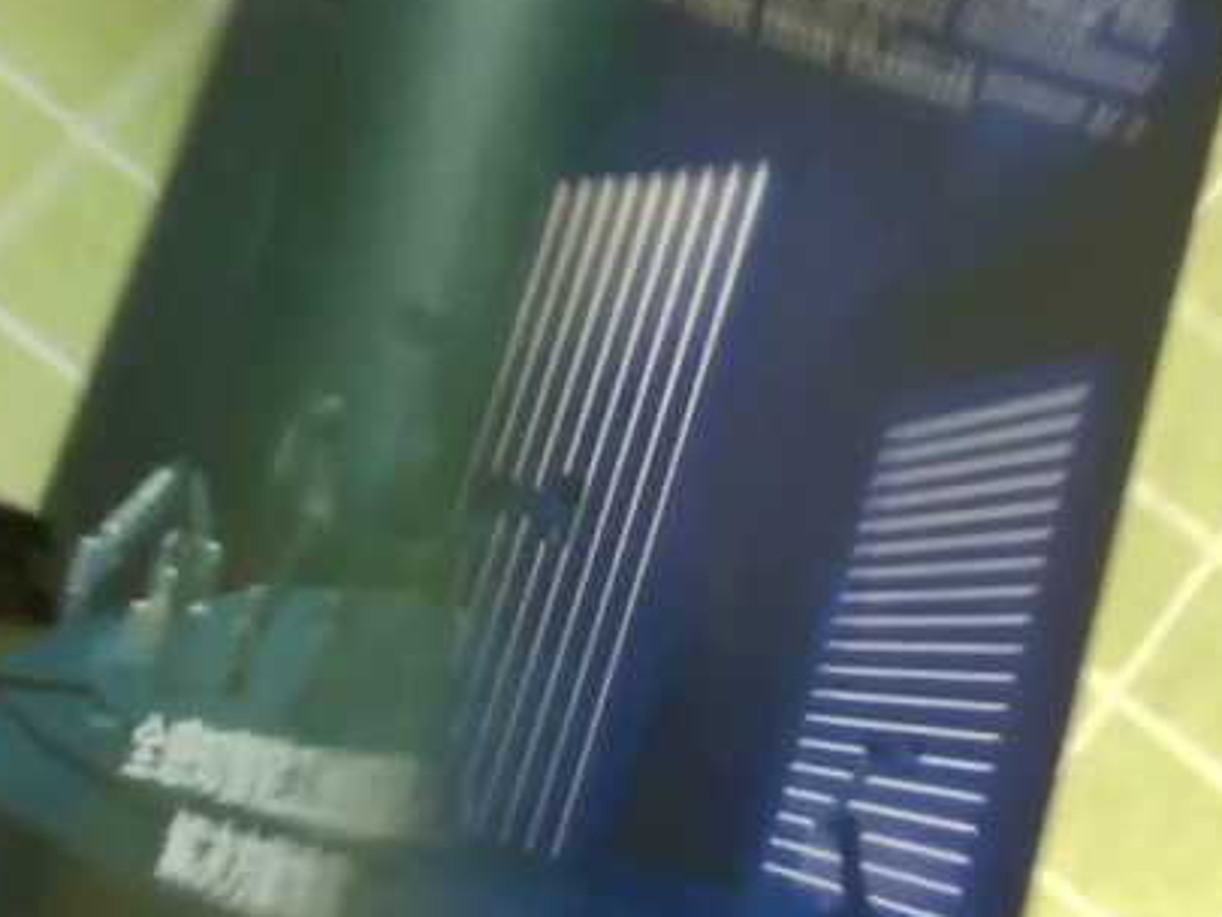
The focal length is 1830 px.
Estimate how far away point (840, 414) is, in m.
0.389
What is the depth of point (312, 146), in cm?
38.6
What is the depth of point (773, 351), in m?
0.389
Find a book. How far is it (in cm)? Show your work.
Location: (701, 523)
Edges: (118, 308), (1084, 646)
Apparent size = √((1084 − 118)² + (646 − 308)²) = 1023 px
True size ≈ 21.1 cm
Distance from the camera = focal length × true size / apparent size = 1830 × 21.1 / 1023 = 37.7 cm
